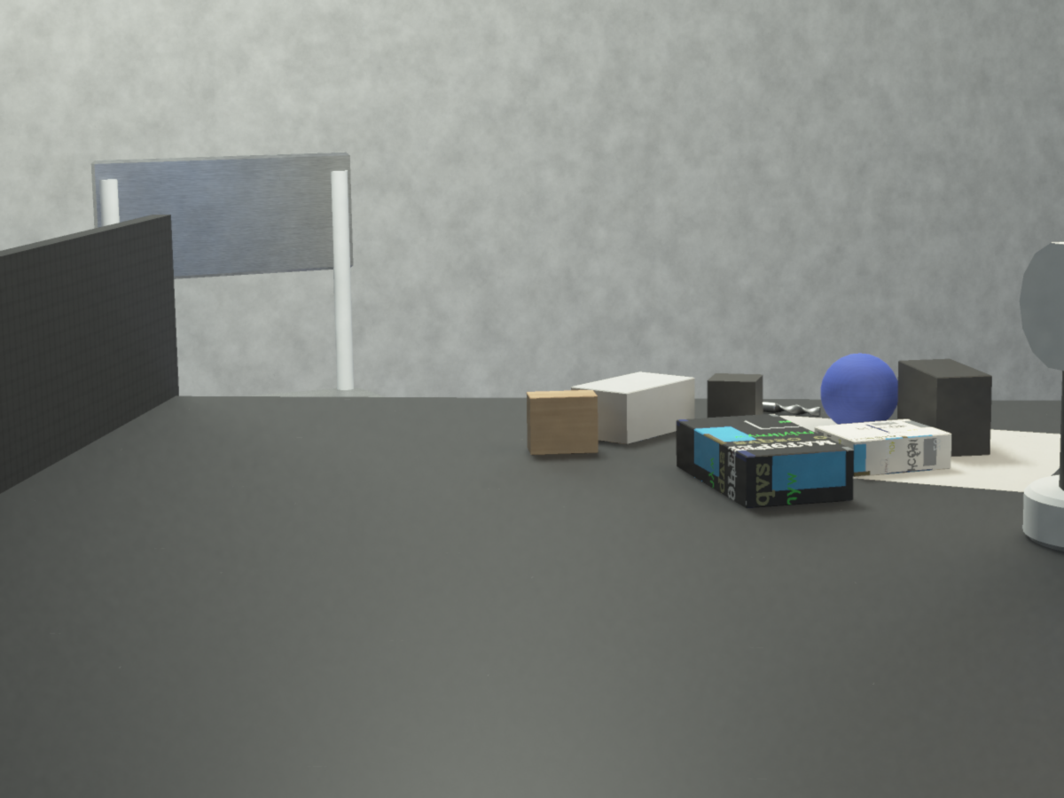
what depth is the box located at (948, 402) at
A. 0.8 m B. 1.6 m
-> B
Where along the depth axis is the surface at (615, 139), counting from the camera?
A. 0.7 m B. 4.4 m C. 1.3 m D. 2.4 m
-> B
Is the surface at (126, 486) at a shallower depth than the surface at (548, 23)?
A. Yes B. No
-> A
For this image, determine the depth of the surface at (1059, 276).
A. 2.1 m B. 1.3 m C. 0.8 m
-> B
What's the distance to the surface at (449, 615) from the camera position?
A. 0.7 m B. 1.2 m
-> B
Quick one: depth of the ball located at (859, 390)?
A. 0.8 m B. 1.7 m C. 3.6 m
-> B
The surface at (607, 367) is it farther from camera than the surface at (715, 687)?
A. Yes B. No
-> A
